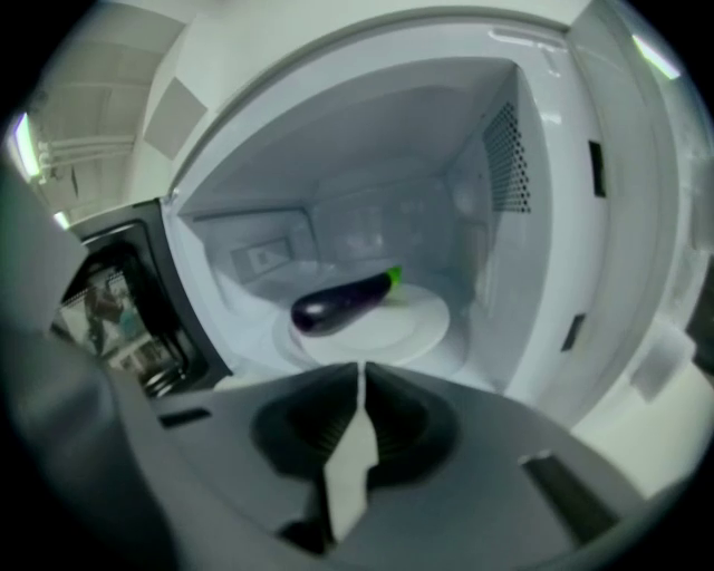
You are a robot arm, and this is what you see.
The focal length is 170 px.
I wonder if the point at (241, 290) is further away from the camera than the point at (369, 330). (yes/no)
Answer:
yes
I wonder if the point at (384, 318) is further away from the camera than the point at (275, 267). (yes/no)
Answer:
no
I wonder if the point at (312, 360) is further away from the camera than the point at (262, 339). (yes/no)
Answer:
no
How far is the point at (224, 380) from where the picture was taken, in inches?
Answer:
about 6.5 in
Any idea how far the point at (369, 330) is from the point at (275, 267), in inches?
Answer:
about 8.1 in
